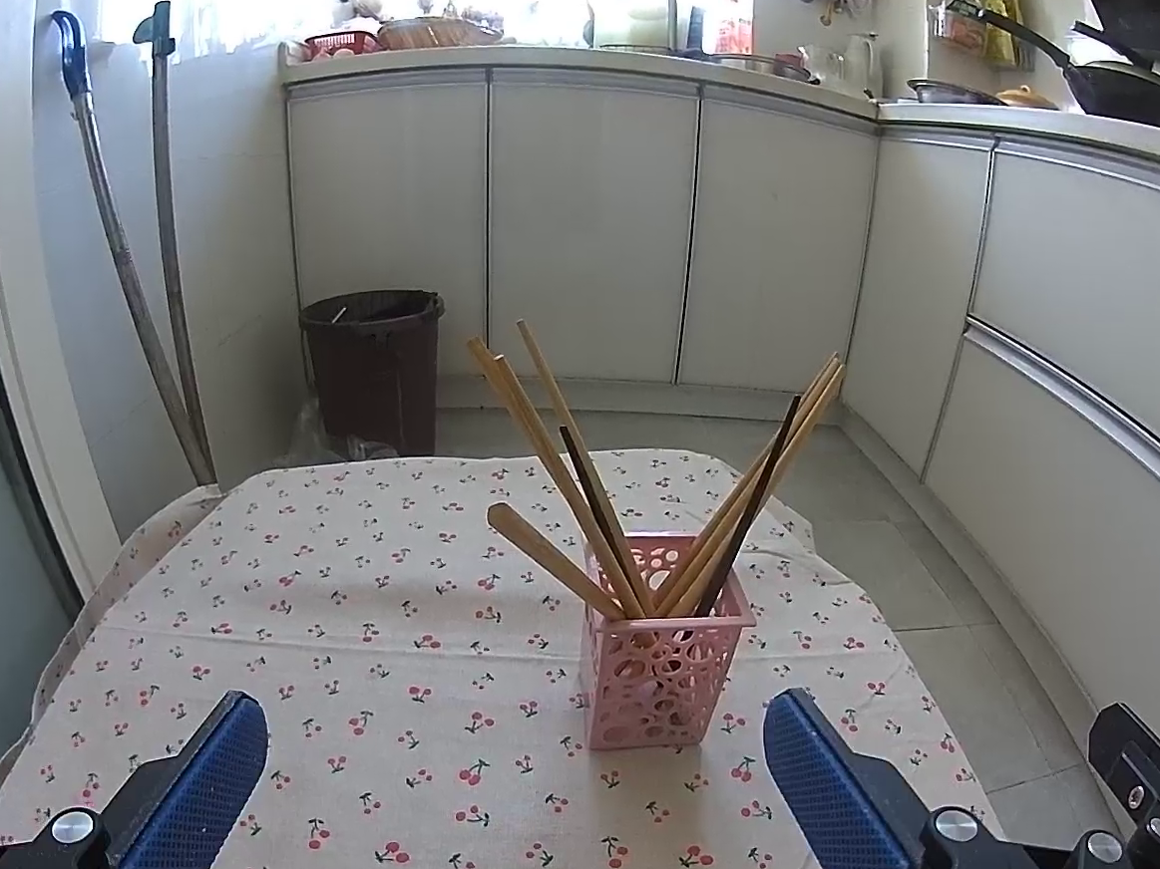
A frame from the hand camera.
Operator: Where would the dark waste bin near x=371, y=343 land, top or bottom, once the image is given a quarter-turn counterclockwise?
Robot: bottom
Operator: The dark waste bin near x=371, y=343 sits toward which compass direction, east or west, if this photo was taken with the camera level and looking south?
Robot: east
